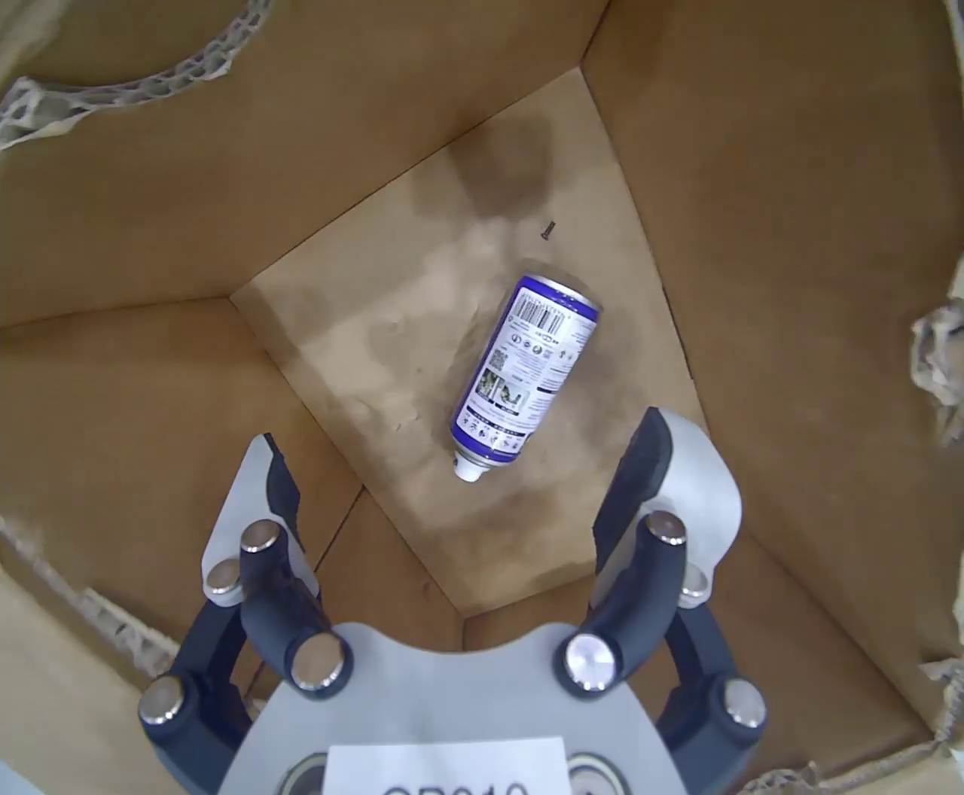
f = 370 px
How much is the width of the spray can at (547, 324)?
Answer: Just about 4 centimeters.
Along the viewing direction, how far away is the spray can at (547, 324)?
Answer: 16 centimeters, roughly.
